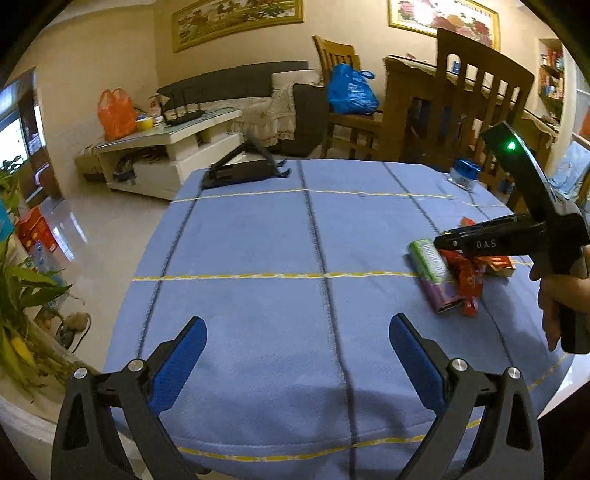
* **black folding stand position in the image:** 239,170
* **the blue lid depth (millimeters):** 341
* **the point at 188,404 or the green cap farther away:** can't see any green cap
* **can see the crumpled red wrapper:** Y
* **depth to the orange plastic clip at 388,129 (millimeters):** not visible
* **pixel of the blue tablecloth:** 258,239
